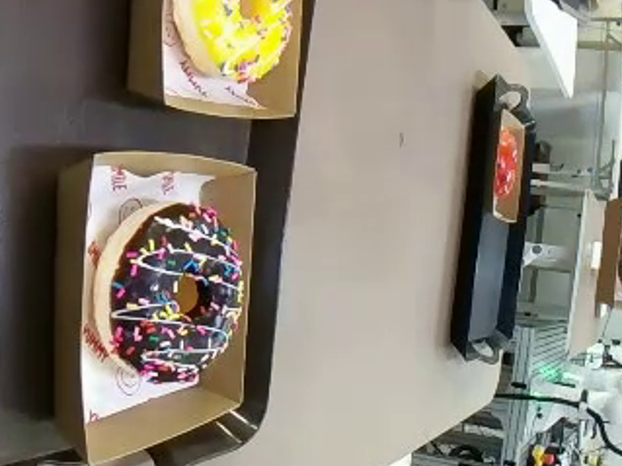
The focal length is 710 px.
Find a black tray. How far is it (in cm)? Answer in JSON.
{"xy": [8, 55], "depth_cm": 26.6}
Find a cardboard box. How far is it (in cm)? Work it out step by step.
Pixel: (153, 422)
Edge pixels: (145, 447), (158, 155)
Apparent span = sqrt((158 - 145)^2 + (447 - 155)^2) = 292 px
Actual span ≈ 15.0 cm
Depth = focal length * actual span / apparent span = 710 * 15.0 / 292 = 36.5 cm
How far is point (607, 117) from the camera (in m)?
3.841
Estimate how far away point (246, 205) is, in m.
0.406
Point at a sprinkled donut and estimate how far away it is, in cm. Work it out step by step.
Pixel: (164, 242)
Edge pixels: (168, 205), (168, 381)
Apparent span = 381 - 205 = 176 px
Actual span ≈ 9.0 cm
Depth = focal length * actual span / apparent span = 710 * 9.0 / 176 = 36.3 cm
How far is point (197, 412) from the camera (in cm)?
39.3
